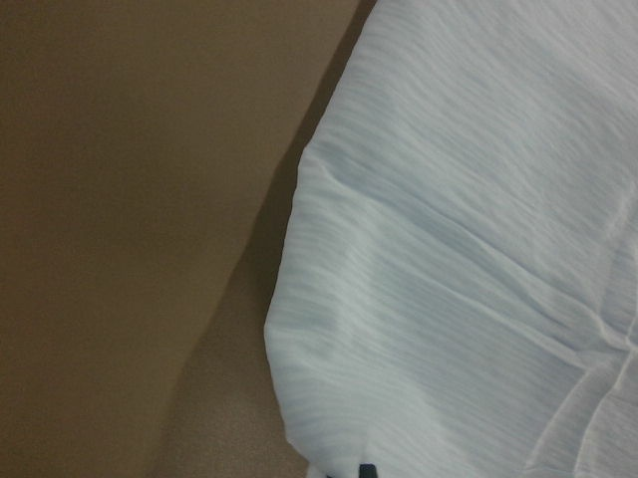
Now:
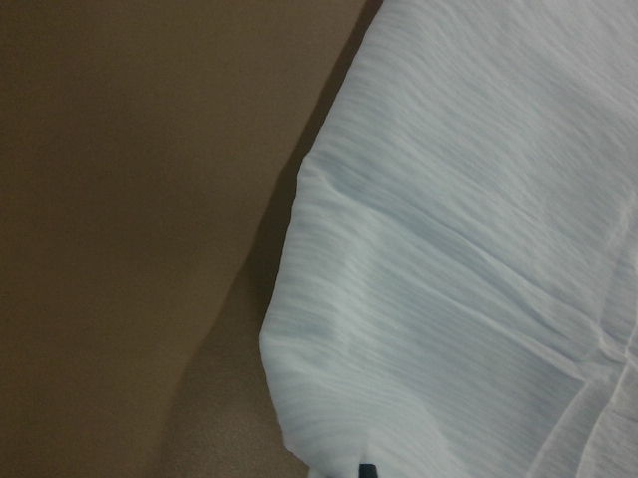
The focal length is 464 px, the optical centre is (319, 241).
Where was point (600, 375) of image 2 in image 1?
[602, 363]
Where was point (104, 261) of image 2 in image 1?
[104, 252]
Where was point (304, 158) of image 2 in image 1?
[305, 148]
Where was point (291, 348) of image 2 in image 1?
[292, 338]
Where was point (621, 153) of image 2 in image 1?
[620, 144]
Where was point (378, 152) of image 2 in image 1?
[378, 142]
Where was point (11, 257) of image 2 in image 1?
[10, 248]
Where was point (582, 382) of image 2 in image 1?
[583, 371]
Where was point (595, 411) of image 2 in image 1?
[595, 401]
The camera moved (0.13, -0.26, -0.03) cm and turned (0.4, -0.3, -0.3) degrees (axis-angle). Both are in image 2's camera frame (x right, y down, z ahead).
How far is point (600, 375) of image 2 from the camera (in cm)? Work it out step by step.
Match in image 1: (602, 363)
Lens distortion: small
With the camera's turn undone = (602, 363) rotated by (-0.4, 0.3, 0.3) degrees = (605, 368)
Shift in y = 368 − 375 = -7 px, too small to triangulate
Estimated depth ≈ 24.2 cm
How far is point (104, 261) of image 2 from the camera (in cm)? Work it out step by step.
Match in image 1: (104, 252)
Lens distortion: small
With the camera's turn undone = (104, 252) rotated by (-0.4, 0.3, 0.3) degrees = (107, 254)
Shift in y = 254 − 261 = -7 px, too small to triangulate
Estimated depth ≈ 17.8 cm
